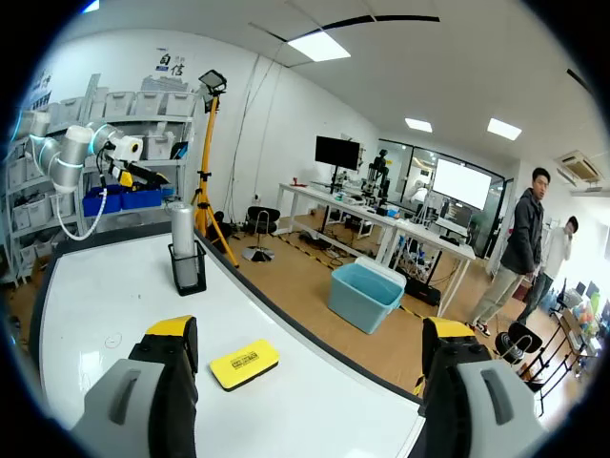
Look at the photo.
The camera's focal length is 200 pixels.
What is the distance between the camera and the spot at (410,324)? It's 150.2 cm away.
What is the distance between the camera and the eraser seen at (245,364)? It's 24.5 cm away.
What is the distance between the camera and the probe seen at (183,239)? It's 34.4 cm away.
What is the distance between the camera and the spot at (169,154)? It's 143.5 cm away.
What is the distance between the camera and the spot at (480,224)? It's 391.0 cm away.
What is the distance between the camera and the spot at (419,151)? It's 467.6 cm away.
